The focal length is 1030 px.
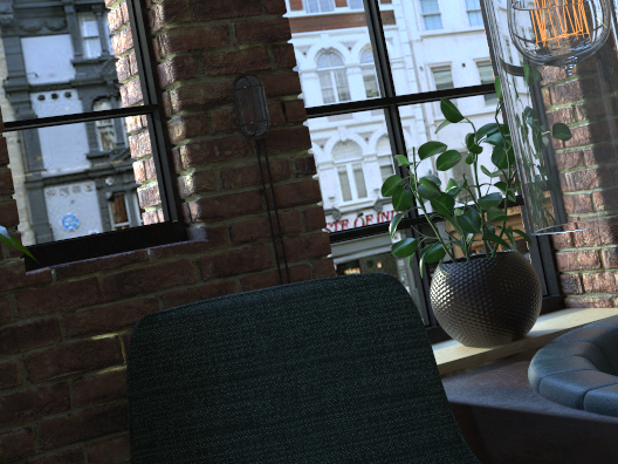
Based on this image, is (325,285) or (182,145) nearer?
(325,285)

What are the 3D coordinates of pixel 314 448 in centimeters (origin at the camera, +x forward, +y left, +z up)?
(203, -1, -41)

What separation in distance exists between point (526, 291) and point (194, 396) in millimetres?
988

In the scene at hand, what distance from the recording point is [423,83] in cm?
298

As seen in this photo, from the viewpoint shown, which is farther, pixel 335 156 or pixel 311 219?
pixel 335 156

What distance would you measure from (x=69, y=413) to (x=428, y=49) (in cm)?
151

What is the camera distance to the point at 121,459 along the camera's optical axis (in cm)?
216

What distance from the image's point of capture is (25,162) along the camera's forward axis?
7.36 feet

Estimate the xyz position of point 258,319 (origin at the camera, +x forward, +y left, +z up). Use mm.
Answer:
(2092, 103, -174)

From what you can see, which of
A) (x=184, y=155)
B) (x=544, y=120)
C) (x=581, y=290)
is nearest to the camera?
(x=544, y=120)

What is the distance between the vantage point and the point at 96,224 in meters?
2.32

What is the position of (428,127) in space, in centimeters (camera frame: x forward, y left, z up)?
(299, -34, 30)

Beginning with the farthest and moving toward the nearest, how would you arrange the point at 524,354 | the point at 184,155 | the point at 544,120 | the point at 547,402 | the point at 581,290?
the point at 581,290
the point at 524,354
the point at 184,155
the point at 547,402
the point at 544,120

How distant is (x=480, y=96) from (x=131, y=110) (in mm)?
1185

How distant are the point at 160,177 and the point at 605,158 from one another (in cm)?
191

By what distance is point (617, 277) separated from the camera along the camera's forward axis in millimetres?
2938

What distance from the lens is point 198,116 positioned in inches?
90.6

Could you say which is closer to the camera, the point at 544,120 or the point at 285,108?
the point at 544,120

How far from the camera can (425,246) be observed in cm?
295

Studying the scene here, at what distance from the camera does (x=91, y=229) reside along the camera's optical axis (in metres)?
2.31

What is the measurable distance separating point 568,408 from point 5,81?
1351 mm

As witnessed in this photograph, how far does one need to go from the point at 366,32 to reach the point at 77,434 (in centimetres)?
140

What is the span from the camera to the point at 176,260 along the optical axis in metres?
2.26
